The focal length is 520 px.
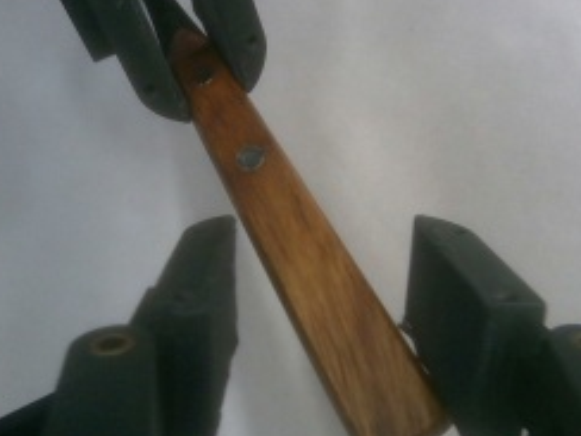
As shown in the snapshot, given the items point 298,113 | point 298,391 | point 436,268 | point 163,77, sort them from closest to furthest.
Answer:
point 436,268
point 163,77
point 298,391
point 298,113

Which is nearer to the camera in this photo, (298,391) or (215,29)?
(215,29)

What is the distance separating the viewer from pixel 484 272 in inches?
3.01

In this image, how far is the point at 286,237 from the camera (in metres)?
0.10

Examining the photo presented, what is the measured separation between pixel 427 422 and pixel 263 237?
42mm

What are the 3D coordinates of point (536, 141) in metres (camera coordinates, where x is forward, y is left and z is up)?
(0.156, -0.074, 0.023)

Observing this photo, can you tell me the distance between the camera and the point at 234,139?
4.43 inches

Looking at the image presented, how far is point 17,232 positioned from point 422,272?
114 millimetres

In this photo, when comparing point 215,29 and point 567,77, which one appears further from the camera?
point 567,77

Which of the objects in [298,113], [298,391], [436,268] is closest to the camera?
[436,268]

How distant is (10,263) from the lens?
0.14 metres

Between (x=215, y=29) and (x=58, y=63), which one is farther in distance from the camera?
(x=58, y=63)

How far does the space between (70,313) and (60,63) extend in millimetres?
77

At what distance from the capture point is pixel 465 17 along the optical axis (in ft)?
0.55

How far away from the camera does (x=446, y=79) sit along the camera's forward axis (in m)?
0.16

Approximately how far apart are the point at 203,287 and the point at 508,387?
0.04 meters

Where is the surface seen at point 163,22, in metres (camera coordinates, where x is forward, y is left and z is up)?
(0.127, 0.032, 0.048)

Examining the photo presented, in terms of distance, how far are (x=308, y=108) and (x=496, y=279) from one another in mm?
95

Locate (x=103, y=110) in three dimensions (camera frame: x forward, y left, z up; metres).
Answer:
(0.155, 0.056, 0.032)

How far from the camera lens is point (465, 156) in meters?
0.15

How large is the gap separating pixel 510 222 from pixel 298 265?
79 mm

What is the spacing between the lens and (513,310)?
0.07 meters

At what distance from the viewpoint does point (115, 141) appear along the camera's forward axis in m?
0.15
